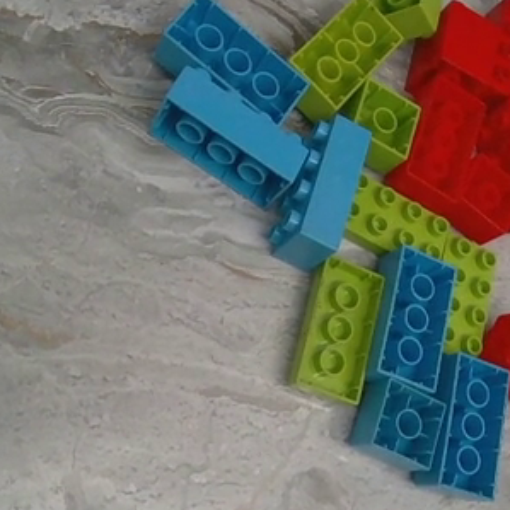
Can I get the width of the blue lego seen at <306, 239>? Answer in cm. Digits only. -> 2.6
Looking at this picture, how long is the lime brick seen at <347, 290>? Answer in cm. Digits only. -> 6.3
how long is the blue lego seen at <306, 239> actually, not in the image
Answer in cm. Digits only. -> 6.9
